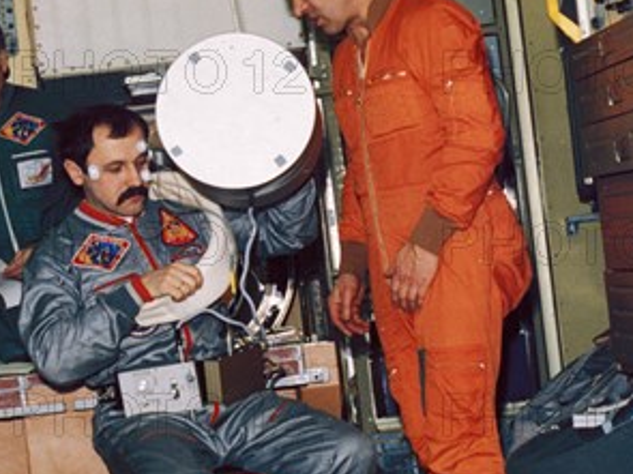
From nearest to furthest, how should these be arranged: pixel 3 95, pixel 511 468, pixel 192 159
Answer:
pixel 511 468 < pixel 192 159 < pixel 3 95

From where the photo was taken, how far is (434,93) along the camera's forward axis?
166 inches

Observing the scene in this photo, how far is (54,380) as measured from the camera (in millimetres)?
4239

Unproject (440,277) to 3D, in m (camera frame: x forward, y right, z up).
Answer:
(4.13, 0.32, -0.11)

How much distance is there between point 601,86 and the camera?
11.9ft

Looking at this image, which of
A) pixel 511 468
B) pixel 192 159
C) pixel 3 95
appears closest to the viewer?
pixel 511 468

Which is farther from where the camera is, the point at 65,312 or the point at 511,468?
the point at 65,312

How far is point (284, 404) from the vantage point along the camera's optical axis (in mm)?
4301

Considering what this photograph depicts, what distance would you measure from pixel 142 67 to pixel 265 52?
179cm

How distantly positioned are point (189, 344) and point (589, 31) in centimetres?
138

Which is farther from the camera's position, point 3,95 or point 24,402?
point 3,95

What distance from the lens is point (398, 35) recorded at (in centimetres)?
427

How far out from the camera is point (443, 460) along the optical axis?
4.10m

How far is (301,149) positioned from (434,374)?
68 cm

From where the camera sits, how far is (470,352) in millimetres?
4101

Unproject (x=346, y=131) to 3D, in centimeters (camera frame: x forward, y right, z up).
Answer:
(446, 8, 30)

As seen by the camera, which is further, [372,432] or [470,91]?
[372,432]

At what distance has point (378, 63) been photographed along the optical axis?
4292 millimetres

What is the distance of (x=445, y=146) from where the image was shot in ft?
13.6

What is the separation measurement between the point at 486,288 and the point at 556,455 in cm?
93

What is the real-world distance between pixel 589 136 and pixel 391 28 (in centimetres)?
75

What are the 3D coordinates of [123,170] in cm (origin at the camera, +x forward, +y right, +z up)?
(431, -53, 18)

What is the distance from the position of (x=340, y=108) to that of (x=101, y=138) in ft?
2.25
